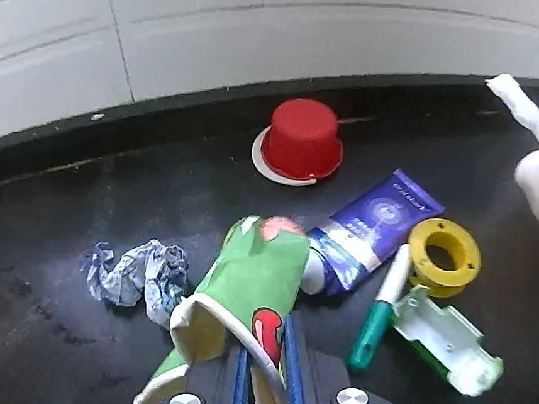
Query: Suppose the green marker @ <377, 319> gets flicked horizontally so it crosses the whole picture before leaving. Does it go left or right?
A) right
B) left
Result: B)
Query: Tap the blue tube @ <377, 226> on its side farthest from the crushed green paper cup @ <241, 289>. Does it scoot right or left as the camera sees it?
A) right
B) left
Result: B)
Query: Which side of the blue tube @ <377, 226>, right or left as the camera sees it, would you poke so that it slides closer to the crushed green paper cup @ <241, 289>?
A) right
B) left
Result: A)
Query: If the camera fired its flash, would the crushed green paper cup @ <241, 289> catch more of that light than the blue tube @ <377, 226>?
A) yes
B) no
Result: A)
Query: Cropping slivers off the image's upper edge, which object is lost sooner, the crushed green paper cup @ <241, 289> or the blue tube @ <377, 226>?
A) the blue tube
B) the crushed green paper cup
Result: A)
